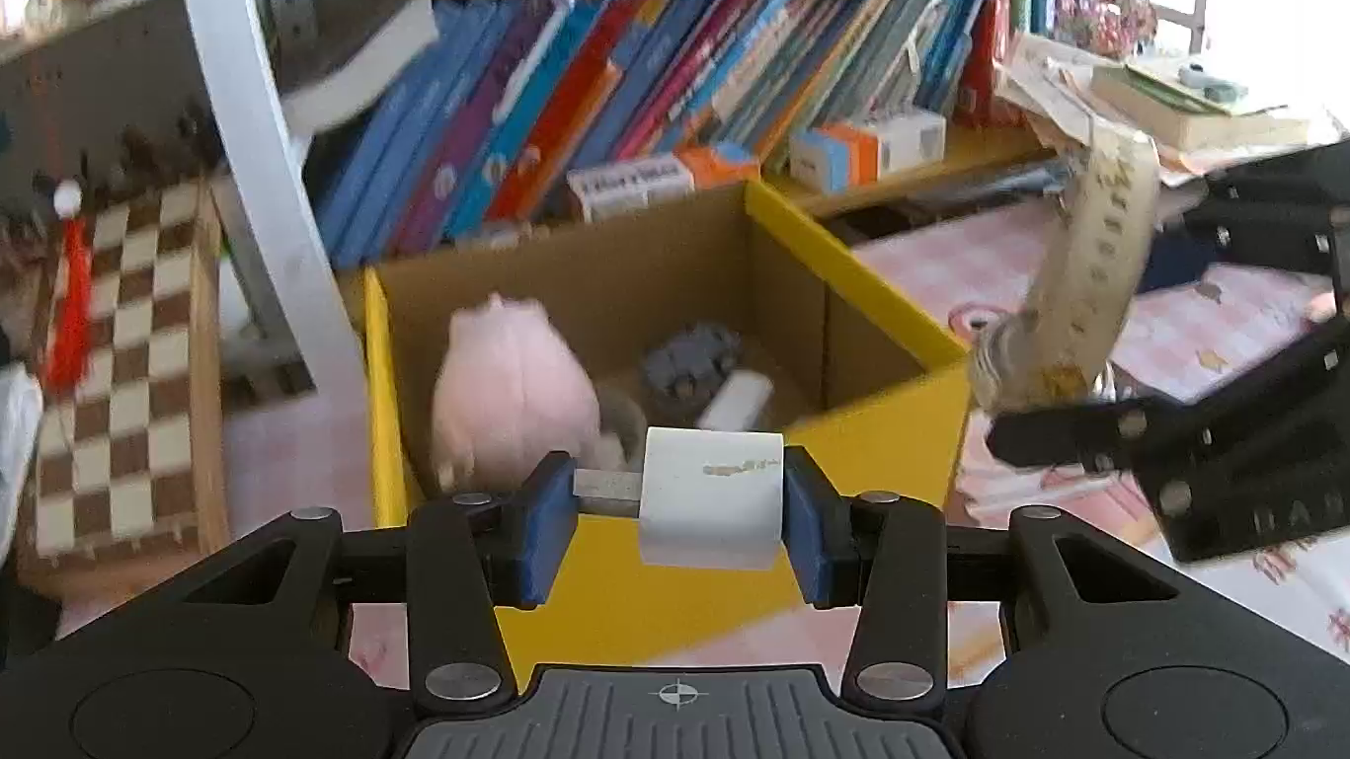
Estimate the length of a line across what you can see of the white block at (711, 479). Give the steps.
Physical size: about 2.7 cm
Endpoints: (707, 568), (714, 431)
Size in the image = sqrt((714 - 707)^2 + (568 - 431)^2) = 137 px
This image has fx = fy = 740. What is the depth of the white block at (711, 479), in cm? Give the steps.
Distance from the camera = focal length * physical size / size in the image = 740 * 2.7 / 137 = 14.6 cm
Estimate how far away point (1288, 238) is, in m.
0.153
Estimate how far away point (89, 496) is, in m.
0.308
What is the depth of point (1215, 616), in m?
0.058
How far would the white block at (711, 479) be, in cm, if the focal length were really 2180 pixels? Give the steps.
Distance from the camera = focal length * physical size / size in the image = 2180 * 2.7 / 137 = 43.0 cm
